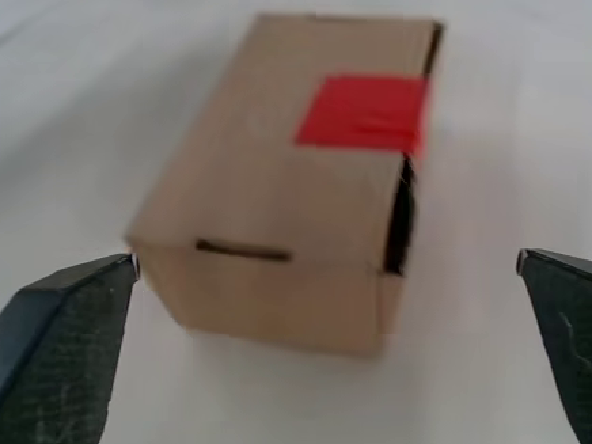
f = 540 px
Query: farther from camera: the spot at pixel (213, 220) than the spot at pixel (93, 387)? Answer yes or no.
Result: yes
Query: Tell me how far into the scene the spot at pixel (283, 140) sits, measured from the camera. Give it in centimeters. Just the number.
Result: 21.0
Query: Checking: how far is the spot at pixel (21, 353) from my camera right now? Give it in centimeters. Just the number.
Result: 6.1
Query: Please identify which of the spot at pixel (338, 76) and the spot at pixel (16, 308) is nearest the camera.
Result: spot at pixel (16, 308)
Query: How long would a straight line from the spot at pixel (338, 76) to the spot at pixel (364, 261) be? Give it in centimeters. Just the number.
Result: 10.4
